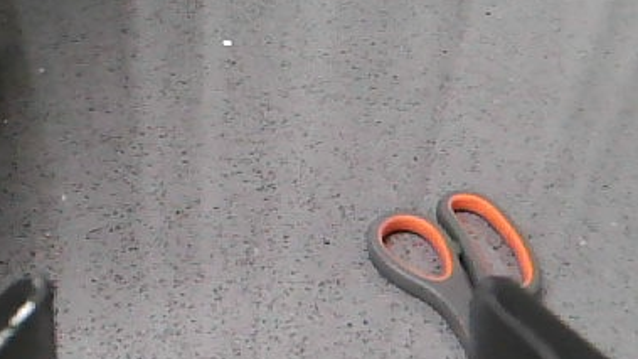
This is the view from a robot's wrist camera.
Question: left/right distance from the fingertips to the scissors at <445, 290>
I need it in centimeters.
Answer: 8.2 centimetres right

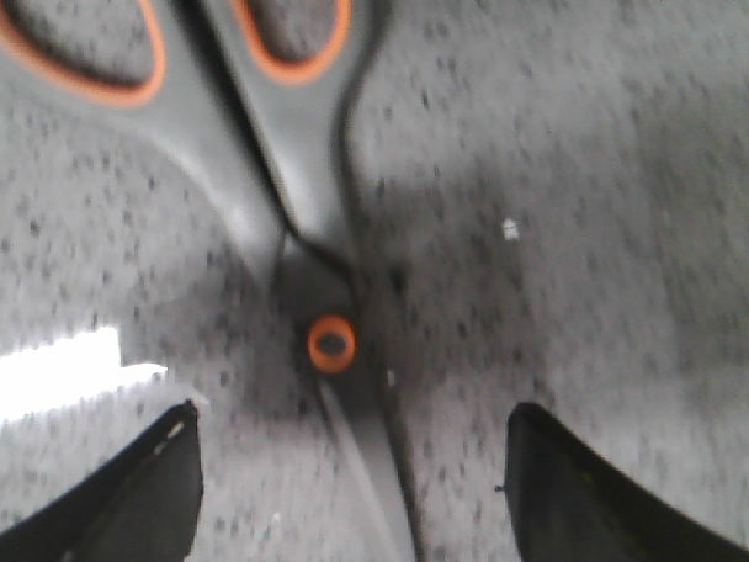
Question: left/right distance from the fingertips to the scissors at <216, 95>
I need it in centimeters.
Answer: 3.0 centimetres left

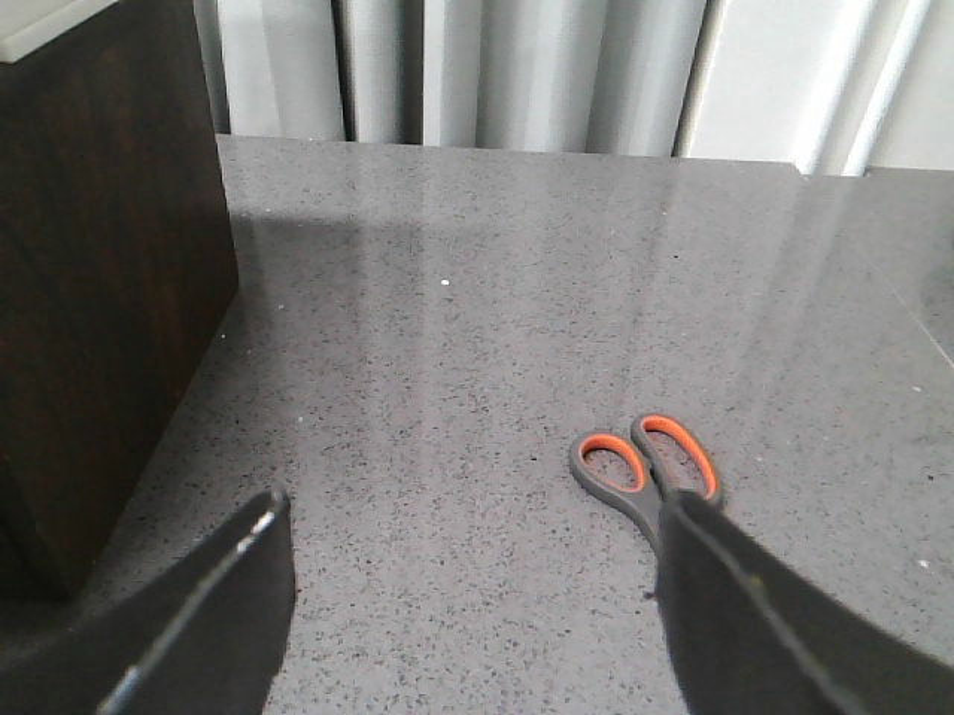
Question: left/right distance from the fingertips to the scissors at <641, 499>
I need it in centimeters.
Answer: 8.4 centimetres right

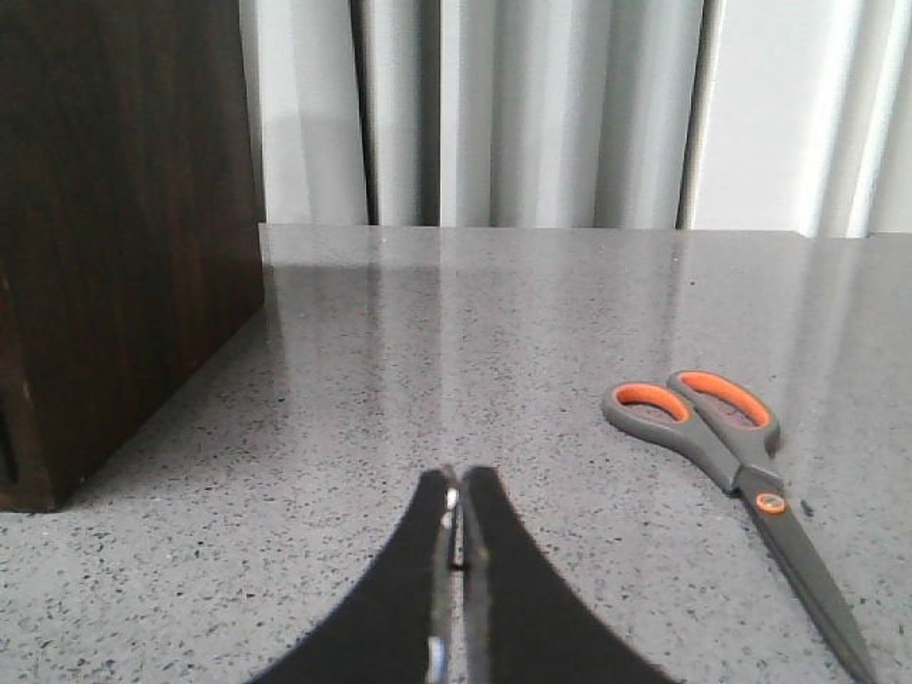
Question: left/right distance from the fingertips to the scissors at <733, 452>
I need it in centimeters.
Answer: 12.1 centimetres right

